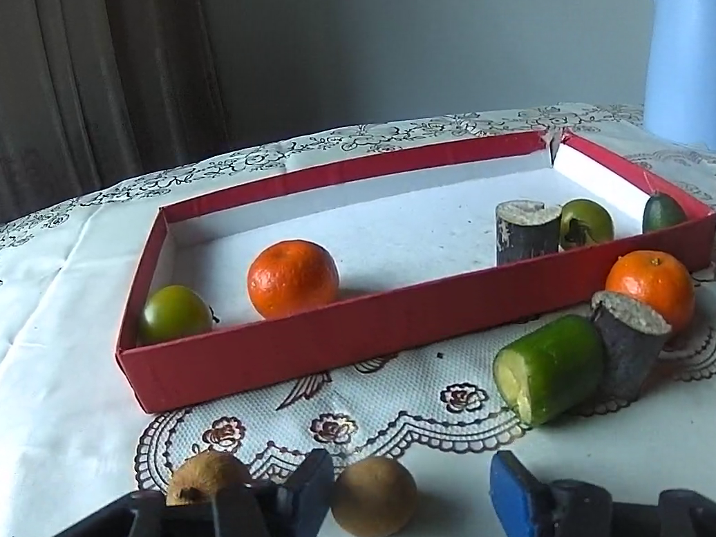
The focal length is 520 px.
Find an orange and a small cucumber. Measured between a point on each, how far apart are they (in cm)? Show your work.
Orange: at (292, 277), depth ≈ 22.9 cm
Small cucumber: at (550, 370), depth ≈ 17.1 cm
Gap in the image plane ≈ 10.8 cm
Depth gap = 22.9 - 17.1 = 5.8 cm
Total distance = √(gap in the image plane² + depth gap²) = √(10.8² + 5.8²) = 12.3 cm
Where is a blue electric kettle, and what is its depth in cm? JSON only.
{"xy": [707, 96], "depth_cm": 45.5}
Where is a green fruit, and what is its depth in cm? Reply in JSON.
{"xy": [173, 314], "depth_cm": 21.5}
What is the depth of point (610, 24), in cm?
89.9
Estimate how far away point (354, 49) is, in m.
1.035
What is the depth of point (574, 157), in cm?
38.1
